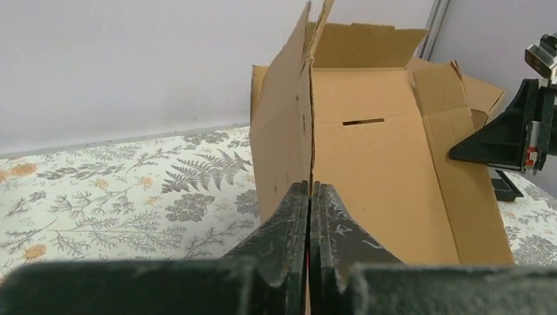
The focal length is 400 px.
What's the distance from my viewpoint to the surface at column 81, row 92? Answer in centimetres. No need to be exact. 64 cm, roughly.
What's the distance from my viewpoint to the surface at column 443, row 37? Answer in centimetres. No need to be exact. 91 cm, roughly.
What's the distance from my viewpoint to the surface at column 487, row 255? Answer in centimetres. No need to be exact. 43 cm, roughly.
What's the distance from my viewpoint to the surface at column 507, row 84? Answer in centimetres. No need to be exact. 80 cm, roughly.
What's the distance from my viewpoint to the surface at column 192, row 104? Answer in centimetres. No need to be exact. 74 cm, roughly.
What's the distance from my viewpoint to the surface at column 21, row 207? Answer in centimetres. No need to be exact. 53 cm, roughly.
